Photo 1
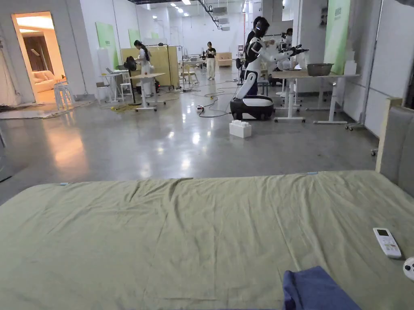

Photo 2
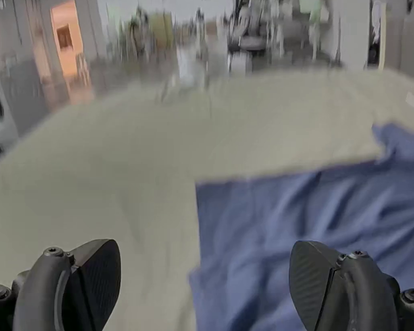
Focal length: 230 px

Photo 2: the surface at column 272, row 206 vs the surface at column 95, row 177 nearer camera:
the surface at column 272, row 206
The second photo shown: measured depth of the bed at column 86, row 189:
0.472 meters
